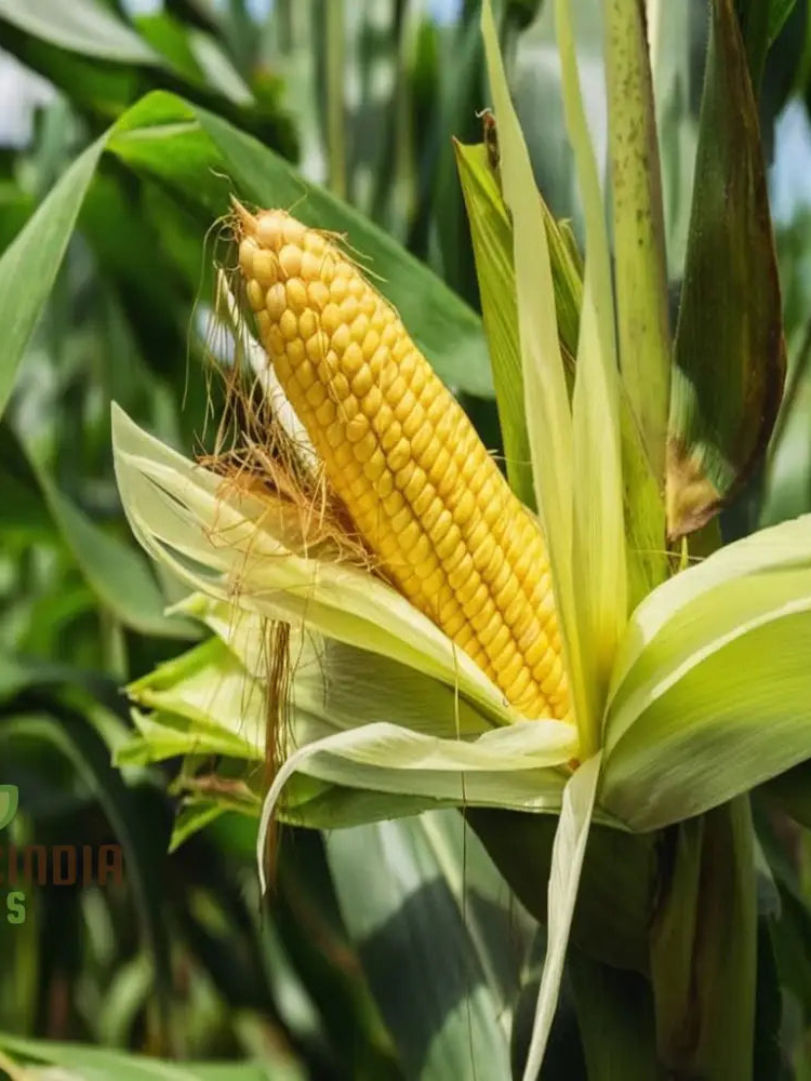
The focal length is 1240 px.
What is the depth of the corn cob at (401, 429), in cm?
32.2
